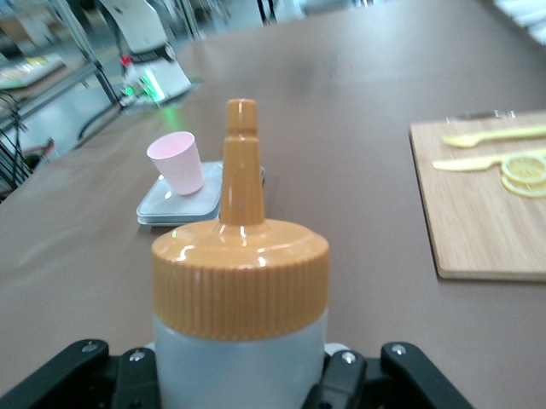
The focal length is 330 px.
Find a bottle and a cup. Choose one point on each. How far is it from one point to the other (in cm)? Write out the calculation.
Bottle: pixel (241, 277), depth: about 8.0 cm
Cup: pixel (165, 149), depth: about 53.9 cm
Difference across the image: about 20.3 cm
Depth difference = 53.9 - 8.0 = 45.9 cm
Straight-line distance = sqrt(difference across the image^2 + depth difference^2) = sqrt(20.3^2 + 45.9^2) = 50.2 cm
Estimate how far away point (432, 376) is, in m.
0.09
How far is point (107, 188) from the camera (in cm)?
70.0
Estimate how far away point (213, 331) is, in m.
0.08
